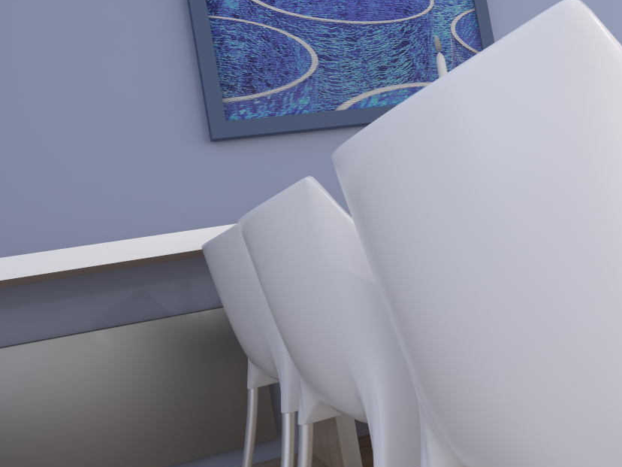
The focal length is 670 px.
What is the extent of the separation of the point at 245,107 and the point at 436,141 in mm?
2093

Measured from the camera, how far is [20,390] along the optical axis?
2.19 meters

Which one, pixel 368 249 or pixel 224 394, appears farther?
pixel 224 394

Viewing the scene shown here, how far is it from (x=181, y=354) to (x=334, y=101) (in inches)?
43.6

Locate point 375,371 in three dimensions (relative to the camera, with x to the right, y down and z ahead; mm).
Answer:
(90, 193, 926)

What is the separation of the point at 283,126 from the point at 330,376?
164 cm

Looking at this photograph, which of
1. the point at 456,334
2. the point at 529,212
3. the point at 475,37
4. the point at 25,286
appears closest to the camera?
the point at 529,212

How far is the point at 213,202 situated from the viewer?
8.19 ft

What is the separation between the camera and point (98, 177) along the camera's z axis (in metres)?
2.40

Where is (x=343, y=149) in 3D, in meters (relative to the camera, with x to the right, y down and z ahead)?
(0.03, -0.08, 0.60)

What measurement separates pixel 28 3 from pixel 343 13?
1.15 meters

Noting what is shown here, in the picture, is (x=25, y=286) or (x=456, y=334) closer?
(x=456, y=334)

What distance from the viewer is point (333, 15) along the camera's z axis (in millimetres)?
2626

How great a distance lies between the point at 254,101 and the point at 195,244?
29.0 inches

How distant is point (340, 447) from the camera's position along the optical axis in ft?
6.77

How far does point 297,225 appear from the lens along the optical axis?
963mm

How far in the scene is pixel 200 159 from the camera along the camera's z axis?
2.50 m

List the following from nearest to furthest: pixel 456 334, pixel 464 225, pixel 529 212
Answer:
pixel 529 212 < pixel 464 225 < pixel 456 334

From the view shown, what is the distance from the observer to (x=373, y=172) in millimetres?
548

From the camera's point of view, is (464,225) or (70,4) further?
(70,4)

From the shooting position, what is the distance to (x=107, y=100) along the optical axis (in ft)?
7.98

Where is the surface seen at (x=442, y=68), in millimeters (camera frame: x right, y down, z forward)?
(250, -312, 1255)

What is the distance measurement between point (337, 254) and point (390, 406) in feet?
0.73
